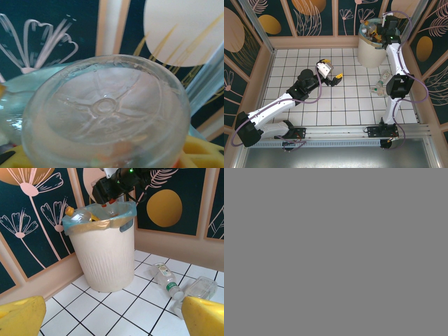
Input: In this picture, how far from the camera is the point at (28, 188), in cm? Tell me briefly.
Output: 46.9 cm.
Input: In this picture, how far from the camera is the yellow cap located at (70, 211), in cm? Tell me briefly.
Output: 46.4 cm.
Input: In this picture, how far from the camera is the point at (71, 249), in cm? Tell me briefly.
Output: 65.4 cm.
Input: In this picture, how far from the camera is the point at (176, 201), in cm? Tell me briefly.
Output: 61.7 cm.
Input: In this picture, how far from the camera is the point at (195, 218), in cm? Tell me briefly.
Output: 59.7 cm.
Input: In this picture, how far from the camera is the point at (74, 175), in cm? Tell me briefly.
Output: 58.2 cm.
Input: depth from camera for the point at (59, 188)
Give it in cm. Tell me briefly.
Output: Roughly 54.6 cm.
